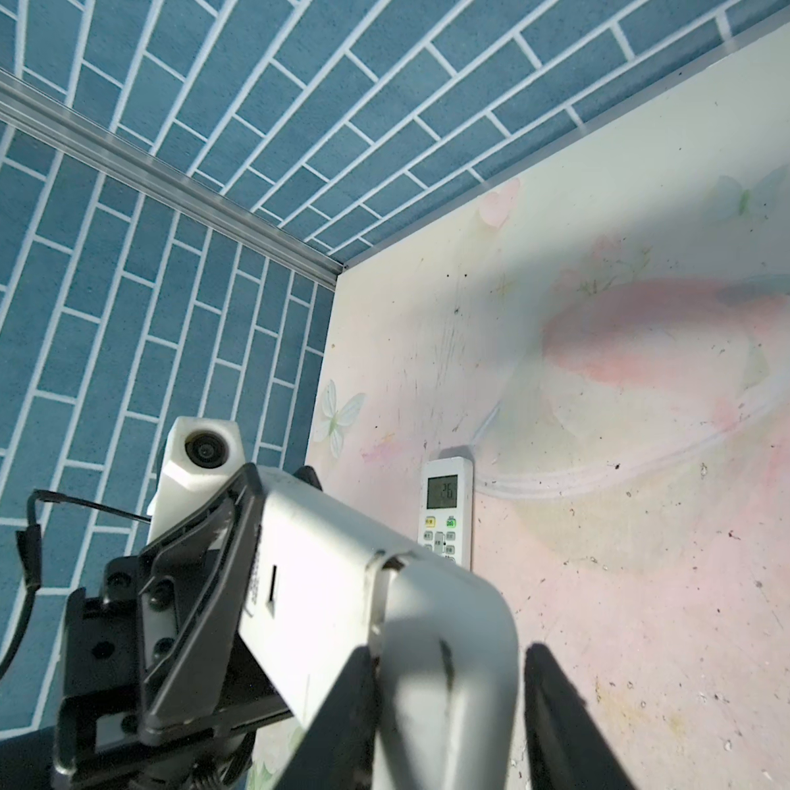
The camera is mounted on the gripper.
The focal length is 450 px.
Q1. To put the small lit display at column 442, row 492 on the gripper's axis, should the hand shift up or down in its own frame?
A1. down

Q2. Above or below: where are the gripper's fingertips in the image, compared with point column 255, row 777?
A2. above

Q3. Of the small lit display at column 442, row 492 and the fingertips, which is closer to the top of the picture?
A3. the small lit display at column 442, row 492

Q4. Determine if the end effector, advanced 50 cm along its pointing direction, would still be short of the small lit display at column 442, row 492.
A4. no

